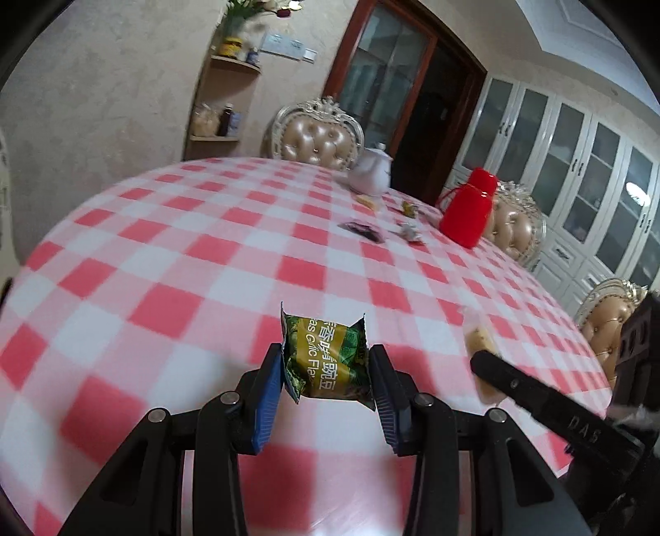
Question: Camera distance of the checked desk seen at (173, 264)? (Unit: inches)
Answer: 9.2

